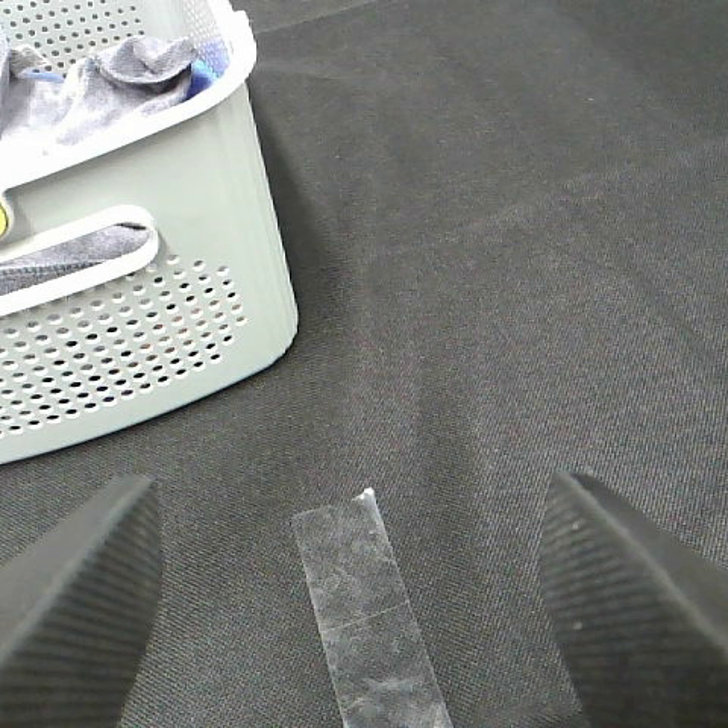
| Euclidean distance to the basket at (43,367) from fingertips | 0.299 m. |
